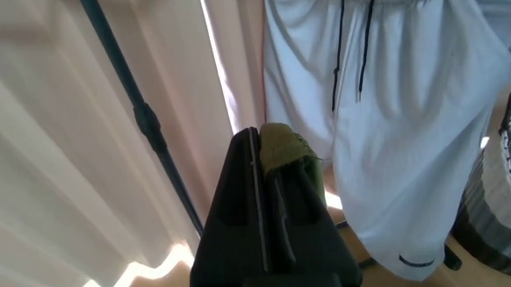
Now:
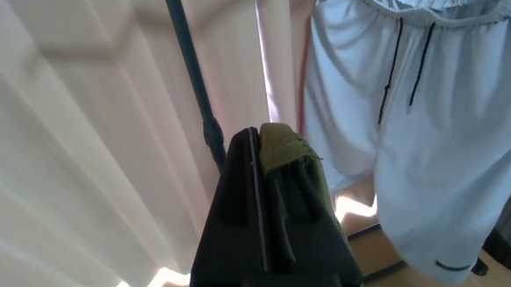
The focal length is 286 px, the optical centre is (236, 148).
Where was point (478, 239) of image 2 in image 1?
[437, 233]
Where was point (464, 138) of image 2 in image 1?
[411, 124]
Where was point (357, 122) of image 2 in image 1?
[314, 109]
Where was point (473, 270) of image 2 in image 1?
[446, 264]
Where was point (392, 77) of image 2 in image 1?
[340, 59]
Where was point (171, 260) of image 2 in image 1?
[139, 254]
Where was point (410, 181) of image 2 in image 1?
[366, 172]
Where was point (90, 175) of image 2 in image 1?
[41, 166]
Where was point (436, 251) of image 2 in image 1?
[400, 247]
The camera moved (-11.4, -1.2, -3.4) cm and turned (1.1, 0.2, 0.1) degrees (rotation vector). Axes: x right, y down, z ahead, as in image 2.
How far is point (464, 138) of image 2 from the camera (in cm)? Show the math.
Same point in image 1: (411, 124)
Lens distortion: small
Without the rotation = (411, 124) rotated by (-1.1, -0.2, -0.1) degrees = (409, 129)
Shift in x = 409 − 464 = -55 px
Pixels from centre = 409 − 236 = 173 px
Depth = (focal length × move right − pixels from centre × move ahead) ÷ shift = (286 × (-11.4) − 173 × (-3.4)) ÷ (-55) = (-3260.4 − (-588.2)) ÷ (-55) = -2672.2 ÷ (-55) = 48.6 cm
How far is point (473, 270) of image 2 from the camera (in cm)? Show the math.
Same point in image 1: (446, 264)
Lens distortion: small
Without the rotation = (446, 264) rotated by (-1.1, -0.2, -0.1) degrees = (446, 270)
Shift in x = 446 − 473 = -27 px
Pixels from centre = 446 − 236 = 210 px
Depth = (focal length × move right − pixels from centre × move ahead) ÷ shift = (286 × (-11.4) − 210 × (-3.4)) ÷ (-27) = (-3260.4 − (-714)) ÷ (-27) = -2546.4 ÷ (-27) = 94.3 cm
